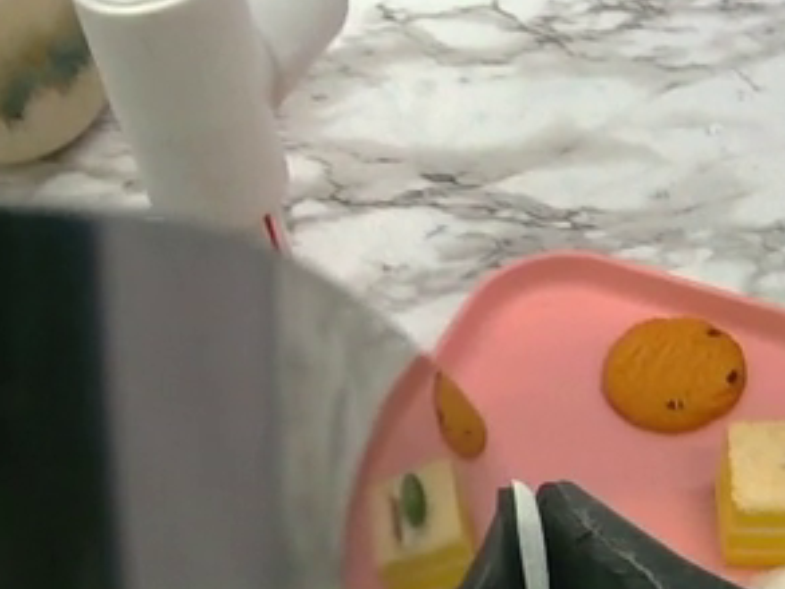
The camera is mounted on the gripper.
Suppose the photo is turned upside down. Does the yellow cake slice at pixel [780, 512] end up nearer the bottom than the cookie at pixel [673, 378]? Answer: no
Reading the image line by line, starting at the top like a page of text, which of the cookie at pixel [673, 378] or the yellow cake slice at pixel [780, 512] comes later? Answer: the yellow cake slice
